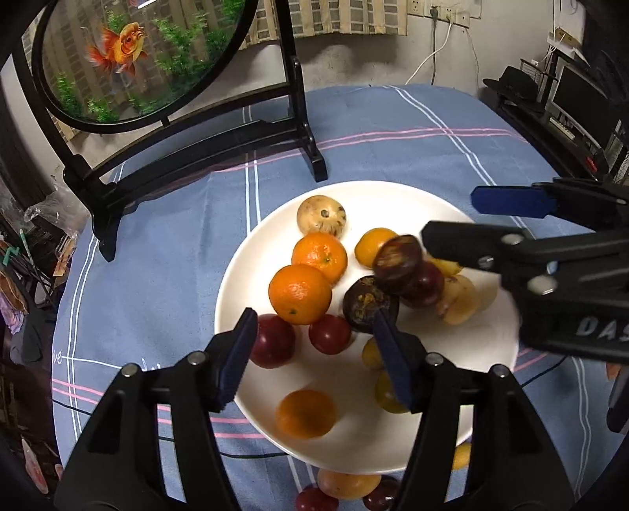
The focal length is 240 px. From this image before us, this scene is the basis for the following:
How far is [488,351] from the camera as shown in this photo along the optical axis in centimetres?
14.9

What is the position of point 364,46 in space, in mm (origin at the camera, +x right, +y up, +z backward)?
(191, 771, -665)

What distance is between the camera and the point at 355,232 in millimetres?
236

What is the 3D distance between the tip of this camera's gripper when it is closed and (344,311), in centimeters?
5.3

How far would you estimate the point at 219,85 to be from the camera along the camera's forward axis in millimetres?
709

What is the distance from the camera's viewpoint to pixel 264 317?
16.5cm

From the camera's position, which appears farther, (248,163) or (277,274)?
(248,163)

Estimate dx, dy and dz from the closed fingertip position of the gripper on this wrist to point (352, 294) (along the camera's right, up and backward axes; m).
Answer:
(0.029, 0.000, -0.051)

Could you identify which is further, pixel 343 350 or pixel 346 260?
pixel 346 260

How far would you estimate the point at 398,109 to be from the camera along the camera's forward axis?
347 mm

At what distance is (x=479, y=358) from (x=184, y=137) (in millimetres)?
556

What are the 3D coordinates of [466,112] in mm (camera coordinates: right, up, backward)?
(296, 265, -342)

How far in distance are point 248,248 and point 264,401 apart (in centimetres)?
12.9

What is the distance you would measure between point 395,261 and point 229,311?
5.23 inches

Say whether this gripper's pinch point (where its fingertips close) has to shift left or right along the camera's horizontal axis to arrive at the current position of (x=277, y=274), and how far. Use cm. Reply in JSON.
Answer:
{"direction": "left", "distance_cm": 2.5}

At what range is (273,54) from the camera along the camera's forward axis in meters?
0.656

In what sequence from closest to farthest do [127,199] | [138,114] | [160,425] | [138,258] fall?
[160,425] < [138,114] < [138,258] < [127,199]

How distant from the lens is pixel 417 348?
8.1 centimetres

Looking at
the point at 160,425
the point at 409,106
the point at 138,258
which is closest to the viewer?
the point at 160,425

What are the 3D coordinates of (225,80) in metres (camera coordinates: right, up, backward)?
(-0.332, 0.635, -0.701)

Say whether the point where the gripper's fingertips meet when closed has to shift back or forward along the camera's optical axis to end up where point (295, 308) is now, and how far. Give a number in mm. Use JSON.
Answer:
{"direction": "forward", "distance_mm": 23}

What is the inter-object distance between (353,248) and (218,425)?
0.203 meters

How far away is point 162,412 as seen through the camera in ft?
0.508

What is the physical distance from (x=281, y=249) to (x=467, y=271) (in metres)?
0.178

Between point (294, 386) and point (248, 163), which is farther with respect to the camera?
point (248, 163)

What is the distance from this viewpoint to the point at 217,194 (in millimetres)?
296

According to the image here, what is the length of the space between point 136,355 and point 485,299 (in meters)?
0.348
